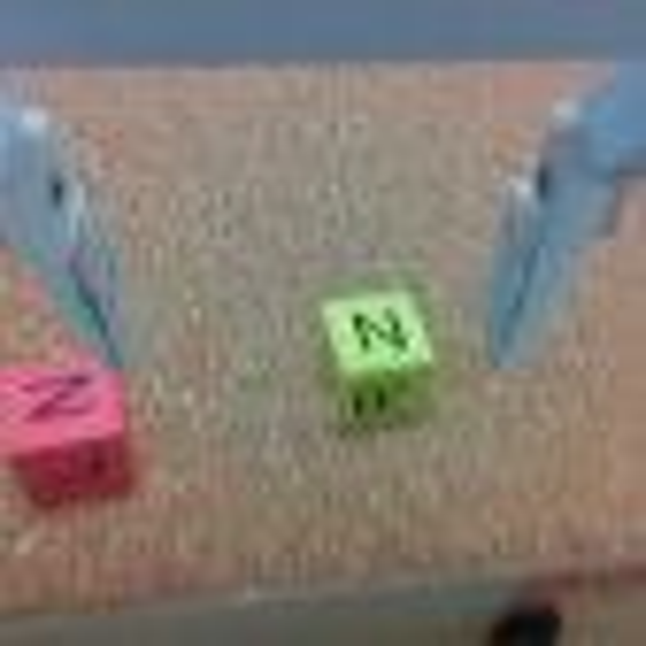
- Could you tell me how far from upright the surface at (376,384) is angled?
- 4 deg
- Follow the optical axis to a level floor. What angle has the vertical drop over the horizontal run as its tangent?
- 49 deg
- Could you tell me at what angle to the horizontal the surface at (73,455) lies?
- 87 deg
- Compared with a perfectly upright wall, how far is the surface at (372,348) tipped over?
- 89 deg
